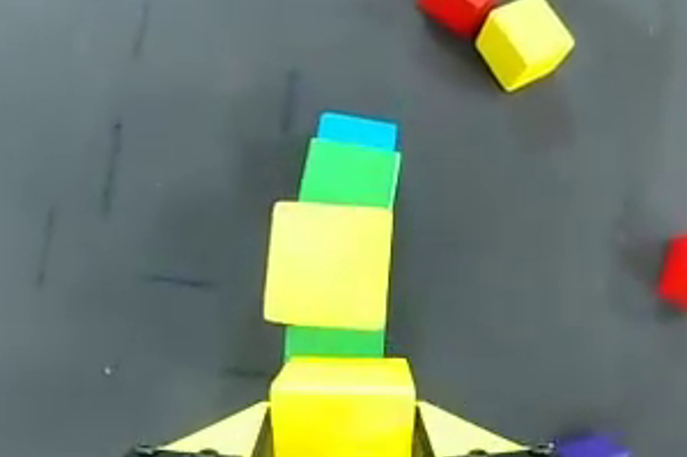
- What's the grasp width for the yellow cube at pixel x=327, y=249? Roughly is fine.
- 29 mm
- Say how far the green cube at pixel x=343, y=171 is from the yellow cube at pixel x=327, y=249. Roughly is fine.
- 40 mm
